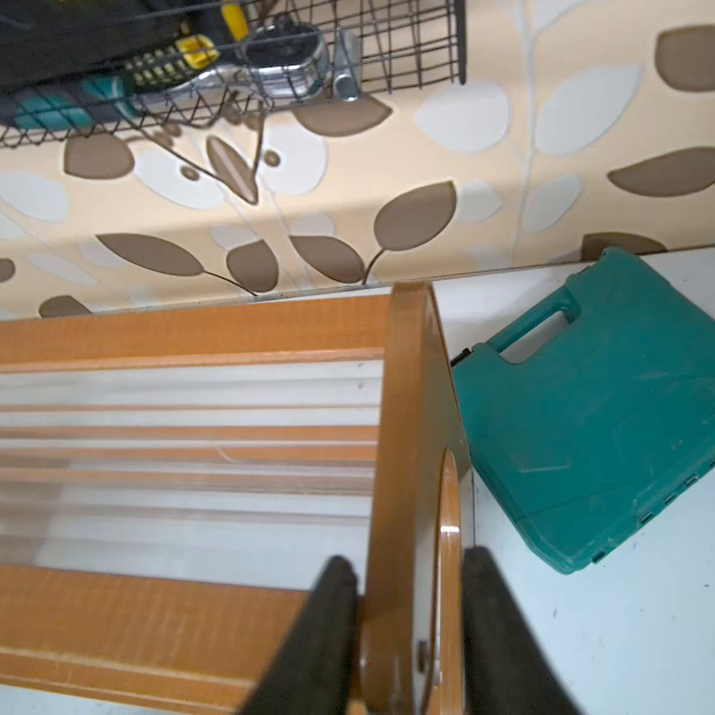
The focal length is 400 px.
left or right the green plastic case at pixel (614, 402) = right
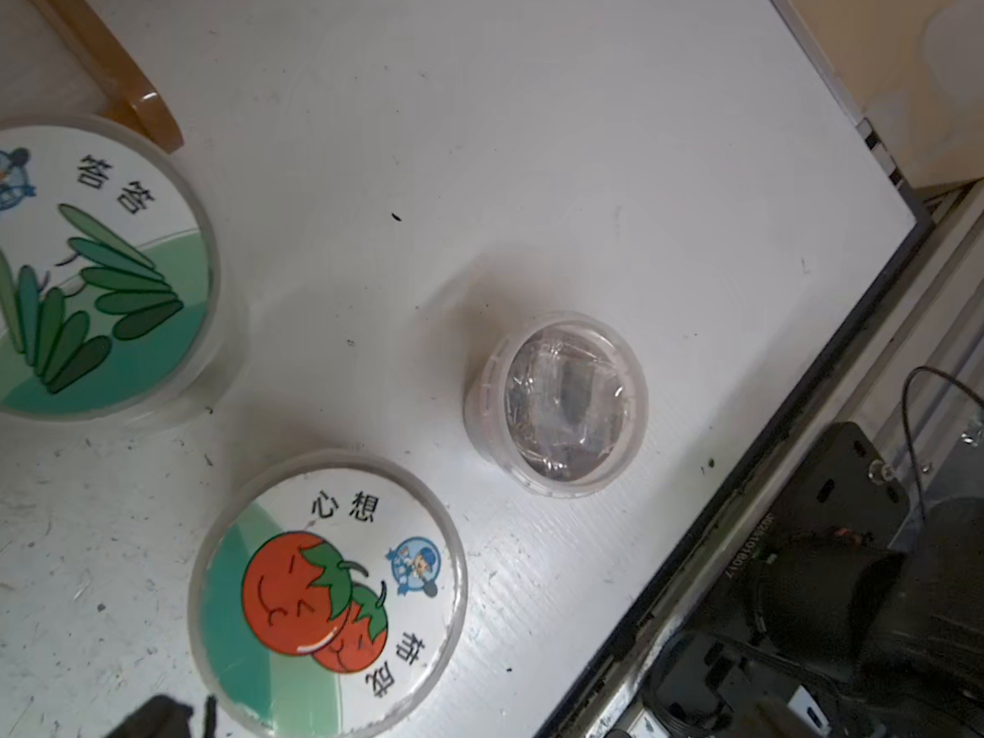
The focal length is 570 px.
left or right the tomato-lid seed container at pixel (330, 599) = left
